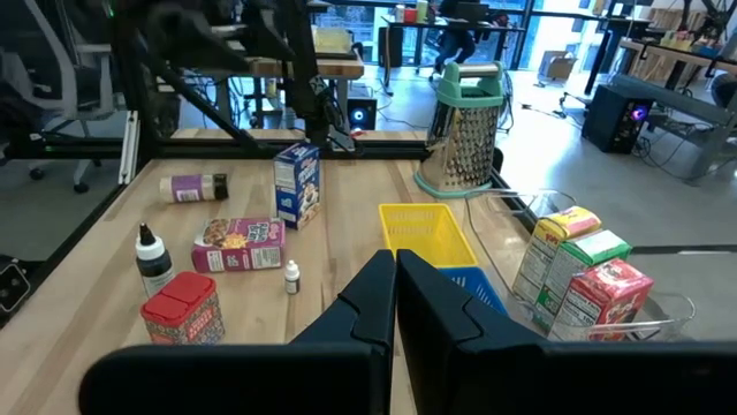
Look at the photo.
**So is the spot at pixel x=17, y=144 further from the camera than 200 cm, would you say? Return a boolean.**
False

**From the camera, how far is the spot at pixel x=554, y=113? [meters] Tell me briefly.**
Seen from the camera, the spot at pixel x=554, y=113 lies at a depth of 3.840 m.

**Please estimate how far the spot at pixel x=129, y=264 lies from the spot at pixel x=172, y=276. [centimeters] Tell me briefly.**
distance from the spot at pixel x=129, y=264 to the spot at pixel x=172, y=276 is roughly 13.0 cm

